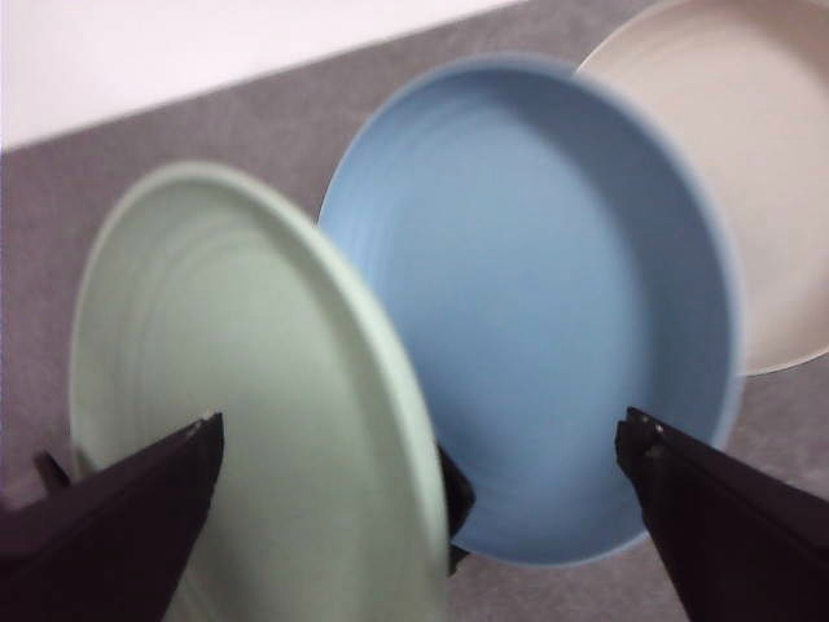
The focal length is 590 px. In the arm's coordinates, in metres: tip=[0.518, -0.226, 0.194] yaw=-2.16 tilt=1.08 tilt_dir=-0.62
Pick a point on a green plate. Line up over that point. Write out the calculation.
Green plate: pixel (220, 305)
Where the gripper would land: (418, 483)
Gap right in the picture: about -0.073 m
Gap up in the picture: about 0.081 m
Picture right, in the arm's axes = (cos(yaw), sin(yaw)) = (cos(-2.16), sin(-2.16)) = (-0.556, -0.831)
Picture up, in the arm's axes = (-sin(yaw), cos(yaw)) = (0.831, -0.556)
Move = gap right * picture right + gap up * picture up = -0.073 * (-0.556, -0.831) + 0.081 * (0.831, -0.556) = (0.108, 0.016) m
New position = tip + move = (0.518, -0.226) + (0.108, 0.016) = (0.626, -0.210) m
Length of the move = sqrt(0.108^2 + 0.016^2) = 0.109 m
Lined up before the move (within 0.02 m)? 0.109 >= 0.02, so no
